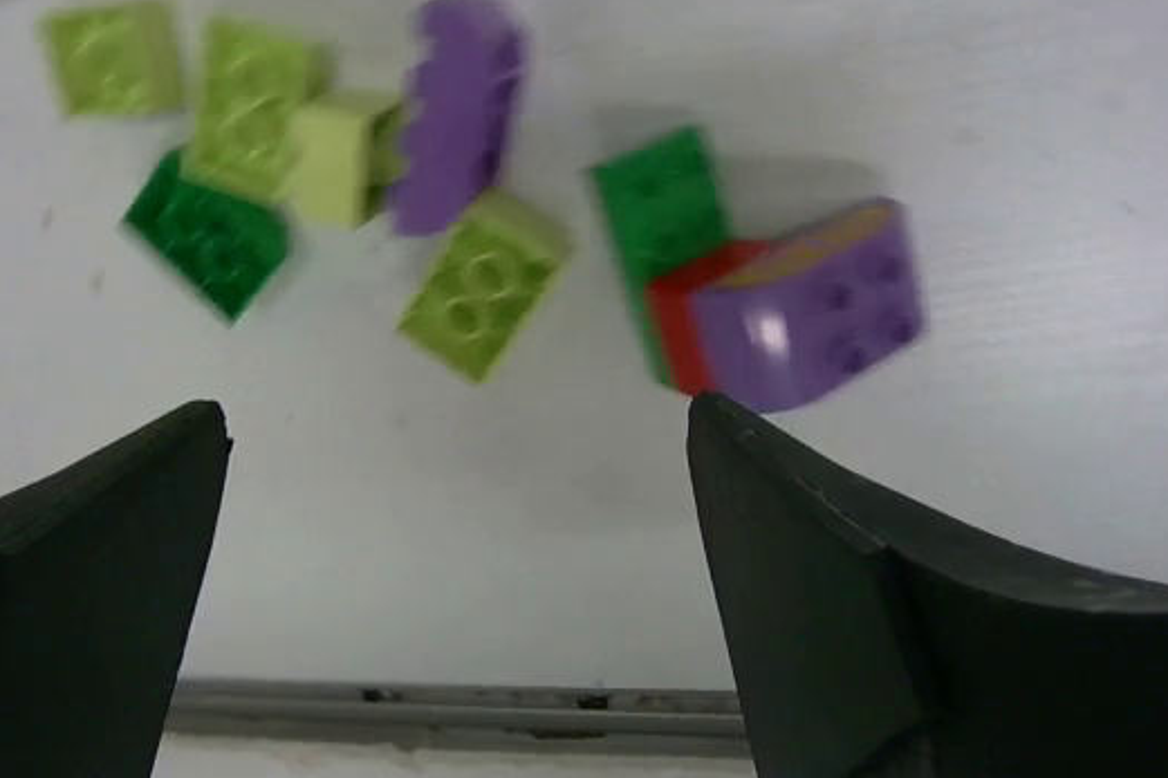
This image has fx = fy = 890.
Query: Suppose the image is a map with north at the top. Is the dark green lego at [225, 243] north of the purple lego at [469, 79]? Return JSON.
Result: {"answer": "no"}
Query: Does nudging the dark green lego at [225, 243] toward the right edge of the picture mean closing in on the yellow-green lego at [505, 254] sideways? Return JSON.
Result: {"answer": "yes"}
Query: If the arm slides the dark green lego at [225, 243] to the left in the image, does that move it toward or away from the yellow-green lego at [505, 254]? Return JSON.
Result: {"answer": "away from"}
